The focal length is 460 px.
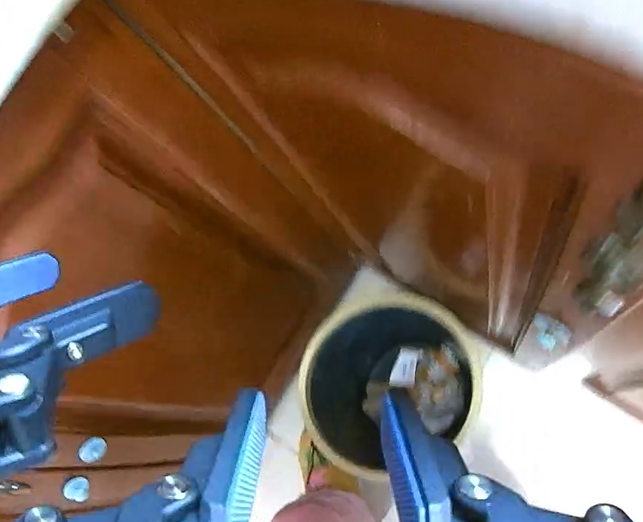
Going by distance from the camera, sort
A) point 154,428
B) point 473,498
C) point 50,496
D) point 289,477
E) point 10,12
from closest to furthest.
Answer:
point 473,498 → point 10,12 → point 50,496 → point 154,428 → point 289,477

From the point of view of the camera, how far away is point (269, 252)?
581 mm

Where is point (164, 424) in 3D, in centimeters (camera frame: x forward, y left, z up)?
(55.1, 21.1, -21.6)

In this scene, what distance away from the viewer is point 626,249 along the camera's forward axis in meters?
0.16

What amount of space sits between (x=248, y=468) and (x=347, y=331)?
1.823 feet

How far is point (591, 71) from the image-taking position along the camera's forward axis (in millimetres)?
91

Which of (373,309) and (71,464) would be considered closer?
(71,464)

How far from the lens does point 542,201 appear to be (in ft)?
0.58

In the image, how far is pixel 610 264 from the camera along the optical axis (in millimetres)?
176

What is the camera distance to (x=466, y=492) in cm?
7.0

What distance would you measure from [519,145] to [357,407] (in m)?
0.59

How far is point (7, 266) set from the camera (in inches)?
6.52

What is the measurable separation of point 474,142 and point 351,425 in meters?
0.56

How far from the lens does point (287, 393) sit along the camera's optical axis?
0.81 m

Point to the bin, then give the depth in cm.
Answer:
(474,403), 50.1 cm

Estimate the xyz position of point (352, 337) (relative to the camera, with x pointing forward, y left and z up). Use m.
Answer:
(0.655, -0.045, -0.111)

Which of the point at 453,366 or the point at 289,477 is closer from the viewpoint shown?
the point at 453,366

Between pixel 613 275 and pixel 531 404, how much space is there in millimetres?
560
